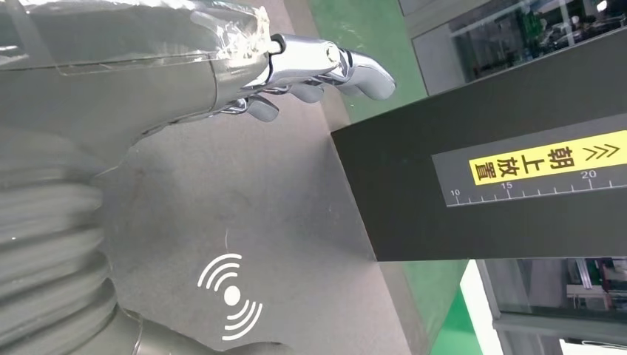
Prompt: i need the depth for pixel (582, 61)
Response: Somewhere near 19 centimeters.

Prompt: Pixel (601, 79) is how far from the camera?
Response: It's roughly 19 centimeters from the lens.

Prompt: Find the distance between pixel (602, 86) and the camera.
Response: Roughly 19 centimeters from the viewpoint.

Prompt: Camera-to-pixel (611, 75) range?
Response: About 19 centimeters.

Prompt: Guess how far pixel (612, 43) is from the lens.
Response: Estimated at 18 centimeters.

Prompt: Can you estimate how far pixel (601, 79) is from pixel (612, 43)?
Response: Estimated: 2 centimeters.

